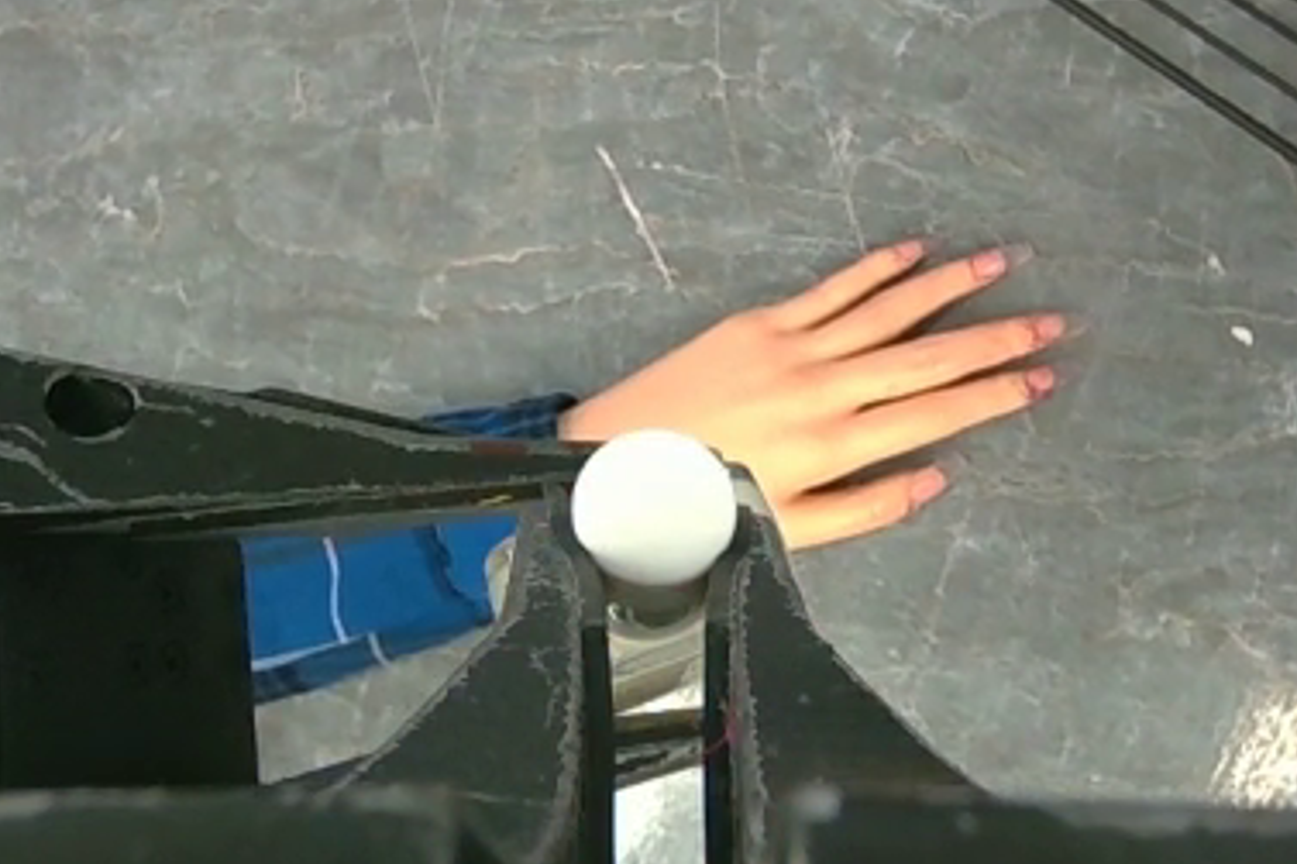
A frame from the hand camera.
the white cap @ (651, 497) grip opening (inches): 0.6
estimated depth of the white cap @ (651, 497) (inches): 5.2
